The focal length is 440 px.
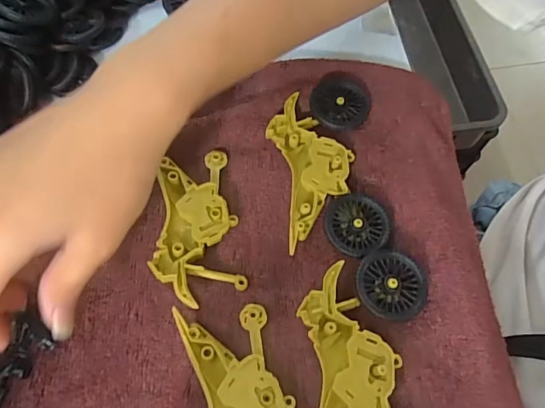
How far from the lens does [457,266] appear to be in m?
0.258

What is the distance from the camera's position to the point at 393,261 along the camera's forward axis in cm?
24.7

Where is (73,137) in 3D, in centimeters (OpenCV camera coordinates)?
(-8.3, -2.8, 18.0)

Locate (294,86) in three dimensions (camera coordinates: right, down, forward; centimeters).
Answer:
(1.5, -8.1, 30.6)

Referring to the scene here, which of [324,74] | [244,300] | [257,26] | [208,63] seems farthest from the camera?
[324,74]

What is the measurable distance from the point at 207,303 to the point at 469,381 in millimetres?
141

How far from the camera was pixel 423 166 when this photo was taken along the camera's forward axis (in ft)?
0.940

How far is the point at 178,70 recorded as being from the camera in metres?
0.192

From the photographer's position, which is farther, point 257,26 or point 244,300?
point 244,300

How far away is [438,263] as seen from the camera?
0.256 m

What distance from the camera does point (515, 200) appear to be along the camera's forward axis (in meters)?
0.403

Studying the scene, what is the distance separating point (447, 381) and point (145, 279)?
17.0cm

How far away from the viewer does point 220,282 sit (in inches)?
9.91

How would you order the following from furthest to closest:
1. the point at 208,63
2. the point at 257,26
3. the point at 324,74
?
the point at 324,74
the point at 257,26
the point at 208,63

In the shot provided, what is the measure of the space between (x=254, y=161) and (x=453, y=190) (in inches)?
5.04

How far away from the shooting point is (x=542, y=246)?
355 mm

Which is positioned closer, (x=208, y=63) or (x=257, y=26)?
(x=208, y=63)

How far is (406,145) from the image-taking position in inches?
11.36

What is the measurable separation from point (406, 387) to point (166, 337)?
0.128 m

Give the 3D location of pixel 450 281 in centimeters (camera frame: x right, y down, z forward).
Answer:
(9.9, 4.3, 25.2)

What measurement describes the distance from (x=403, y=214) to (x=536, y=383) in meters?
0.159

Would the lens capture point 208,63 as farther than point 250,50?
No

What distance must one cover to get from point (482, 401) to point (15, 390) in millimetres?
239
